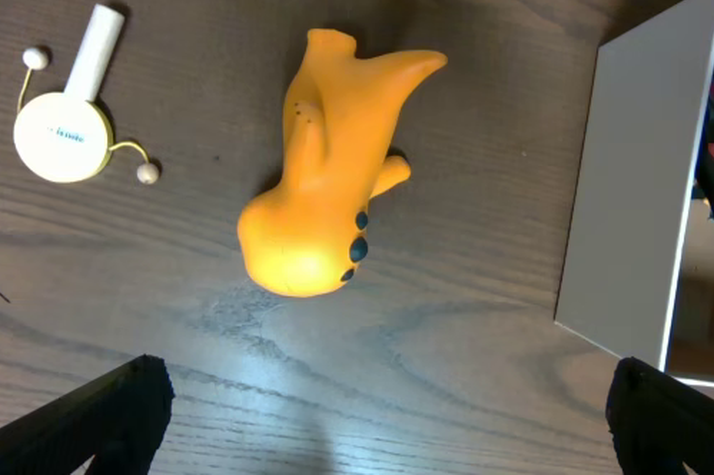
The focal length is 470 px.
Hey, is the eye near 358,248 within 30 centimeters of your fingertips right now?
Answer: Yes
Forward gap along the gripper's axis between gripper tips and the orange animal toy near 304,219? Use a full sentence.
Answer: Ignoring sideways offset, the orange animal toy near 304,219 is ahead of the fingertips along the gripper's axis by 13.2 centimeters.
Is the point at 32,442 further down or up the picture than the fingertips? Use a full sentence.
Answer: In the picture, the point at 32,442 appears further down.
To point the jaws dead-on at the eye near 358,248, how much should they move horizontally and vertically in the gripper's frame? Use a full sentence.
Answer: In the end effector's frame, pointing the fingers straight at the eye near 358,248 calls for a shift of 1.2 centimeters to the left and 4.5 centimeters down.
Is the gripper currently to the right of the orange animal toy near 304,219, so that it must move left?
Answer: Yes
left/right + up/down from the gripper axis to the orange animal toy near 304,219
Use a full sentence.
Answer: To center the orange animal toy near 304,219 on the tool axis, the gripper moves 3.8 centimeters to the left and 2.8 centimeters down.
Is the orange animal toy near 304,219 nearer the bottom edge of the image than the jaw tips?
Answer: No.
